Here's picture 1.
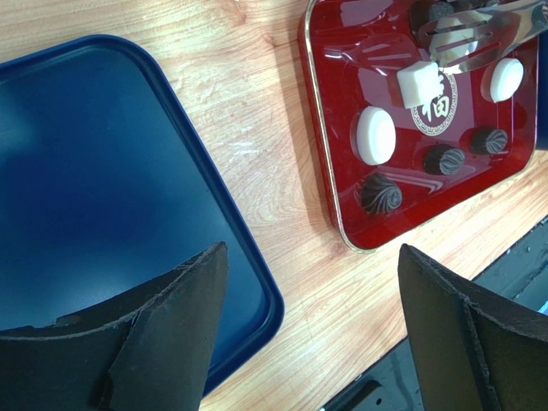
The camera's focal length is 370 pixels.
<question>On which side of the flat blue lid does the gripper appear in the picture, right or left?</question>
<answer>right</answer>
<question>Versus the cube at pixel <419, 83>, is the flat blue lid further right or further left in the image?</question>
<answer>left</answer>
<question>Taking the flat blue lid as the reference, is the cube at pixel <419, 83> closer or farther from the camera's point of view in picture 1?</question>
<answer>farther</answer>
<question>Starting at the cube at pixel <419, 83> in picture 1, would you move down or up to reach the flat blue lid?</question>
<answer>down</answer>
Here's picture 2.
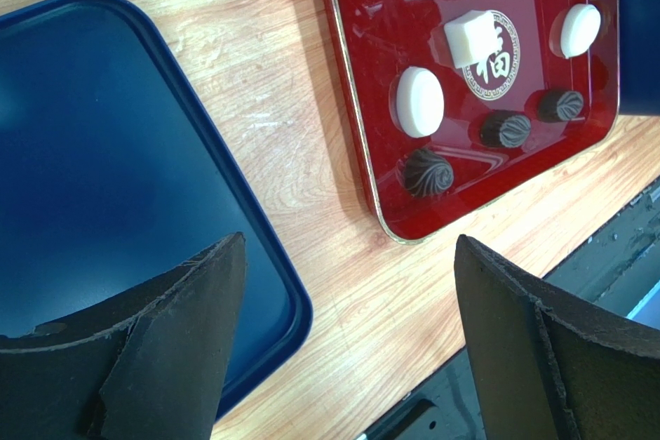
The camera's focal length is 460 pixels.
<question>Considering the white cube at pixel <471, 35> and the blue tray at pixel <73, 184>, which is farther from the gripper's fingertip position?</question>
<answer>the white cube</answer>
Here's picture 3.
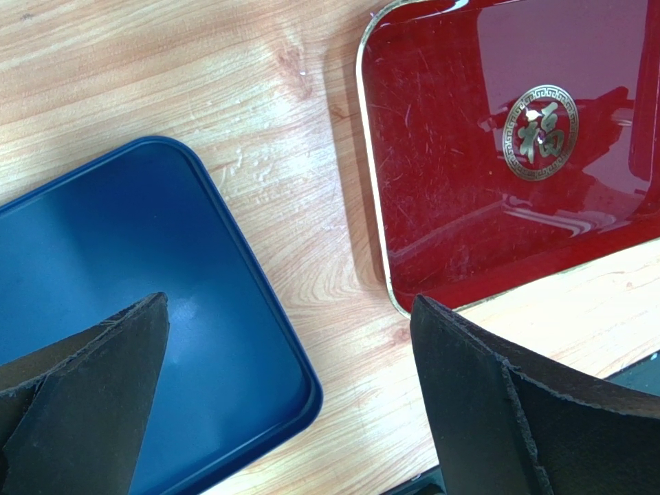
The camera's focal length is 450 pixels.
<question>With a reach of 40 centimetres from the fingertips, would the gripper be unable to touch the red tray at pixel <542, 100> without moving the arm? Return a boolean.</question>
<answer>false</answer>
